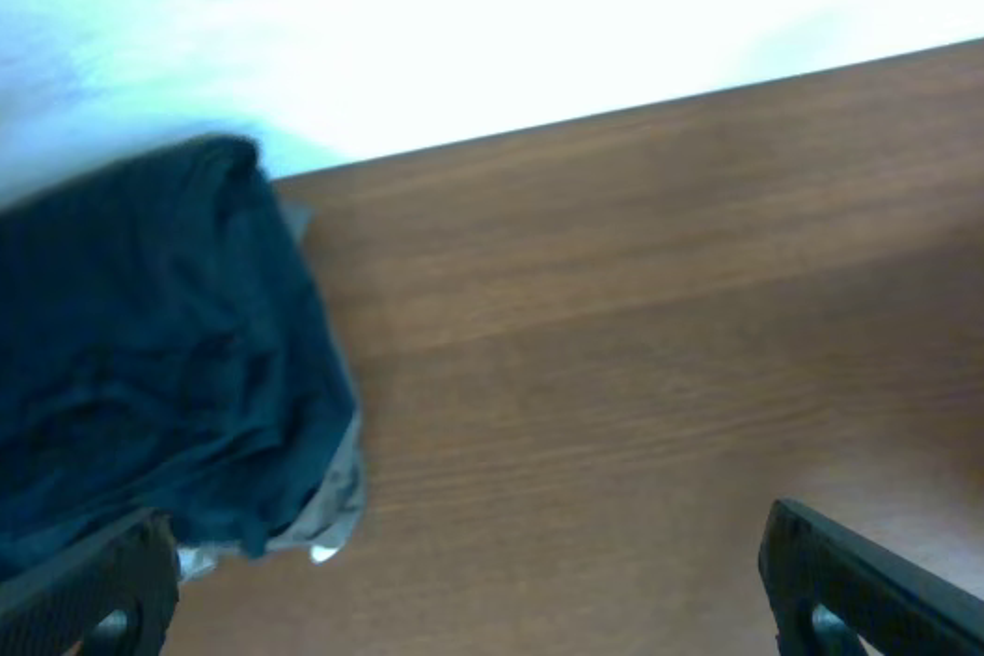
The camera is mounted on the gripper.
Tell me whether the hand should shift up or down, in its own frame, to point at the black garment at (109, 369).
Down.
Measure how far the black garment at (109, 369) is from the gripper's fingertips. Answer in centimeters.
33.3 cm.
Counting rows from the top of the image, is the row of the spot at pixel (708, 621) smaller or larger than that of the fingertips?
Larger.
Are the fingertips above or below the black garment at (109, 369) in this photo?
Below.
